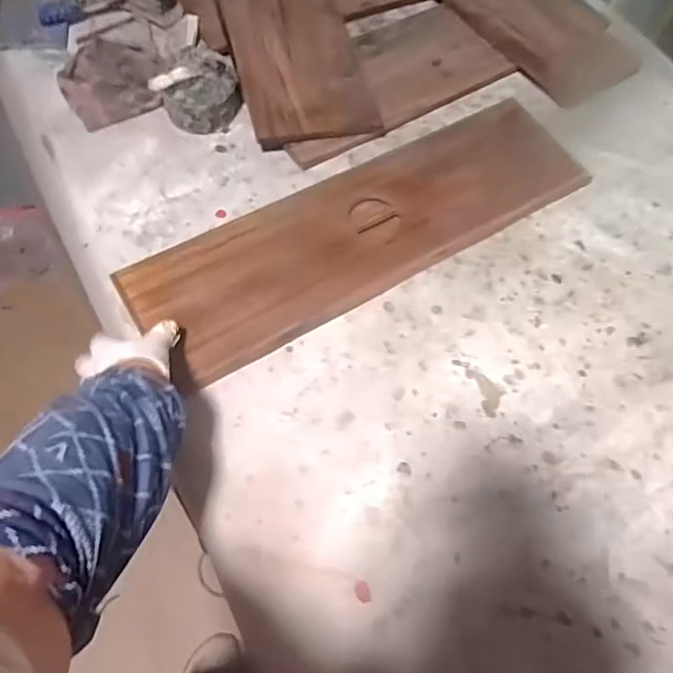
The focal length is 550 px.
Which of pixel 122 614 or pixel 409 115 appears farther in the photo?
pixel 122 614

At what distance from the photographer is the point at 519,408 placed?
2.104 feet

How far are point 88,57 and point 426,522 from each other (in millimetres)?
772

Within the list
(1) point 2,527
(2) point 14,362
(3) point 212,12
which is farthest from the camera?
(2) point 14,362

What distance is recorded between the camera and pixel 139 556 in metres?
1.09

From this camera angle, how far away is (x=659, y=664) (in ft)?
1.74

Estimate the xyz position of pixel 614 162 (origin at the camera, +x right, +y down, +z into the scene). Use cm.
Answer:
(40.4, -25.3, 80.0)

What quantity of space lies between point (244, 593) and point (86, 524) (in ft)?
0.84

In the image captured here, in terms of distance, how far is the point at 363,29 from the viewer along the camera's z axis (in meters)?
0.91

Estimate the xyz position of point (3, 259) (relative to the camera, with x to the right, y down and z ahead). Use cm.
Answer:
(-88.4, -20.5, 146.3)

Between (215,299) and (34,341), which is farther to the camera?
(34,341)

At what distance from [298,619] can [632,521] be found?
363 millimetres

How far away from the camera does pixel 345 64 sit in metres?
0.81

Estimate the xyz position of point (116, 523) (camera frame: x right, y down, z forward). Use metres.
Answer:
(-0.146, 0.124, 0.367)

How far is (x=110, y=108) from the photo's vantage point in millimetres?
779

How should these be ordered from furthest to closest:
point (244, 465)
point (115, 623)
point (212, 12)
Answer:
point (115, 623) > point (212, 12) > point (244, 465)

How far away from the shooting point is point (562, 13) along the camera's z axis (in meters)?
0.93

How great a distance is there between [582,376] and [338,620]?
0.39m

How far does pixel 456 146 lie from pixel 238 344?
42.0 centimetres

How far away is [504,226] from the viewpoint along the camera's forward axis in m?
0.75

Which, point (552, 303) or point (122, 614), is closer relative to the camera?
point (552, 303)

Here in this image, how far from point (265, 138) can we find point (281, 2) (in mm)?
276

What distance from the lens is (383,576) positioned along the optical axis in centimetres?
54.9
